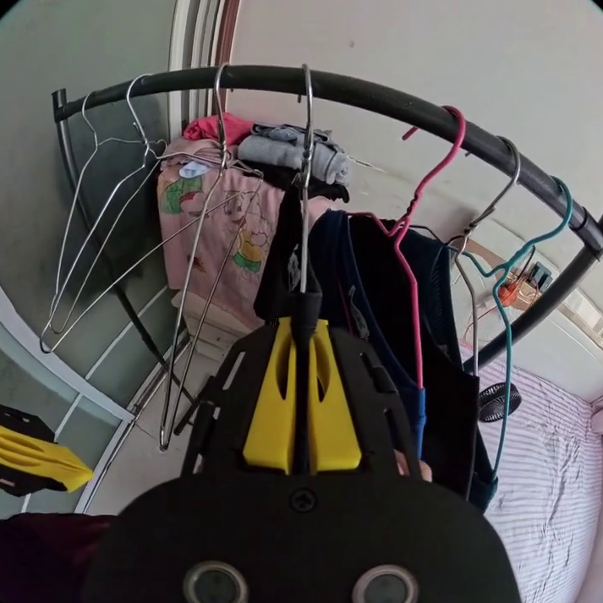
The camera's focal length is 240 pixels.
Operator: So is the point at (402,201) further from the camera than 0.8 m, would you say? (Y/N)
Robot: Y.
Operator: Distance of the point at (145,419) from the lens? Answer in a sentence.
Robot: The point at (145,419) sits 1.141 m from the camera.
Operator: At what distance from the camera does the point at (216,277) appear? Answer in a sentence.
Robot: The distance from the camera to the point at (216,277) is 1.047 m.
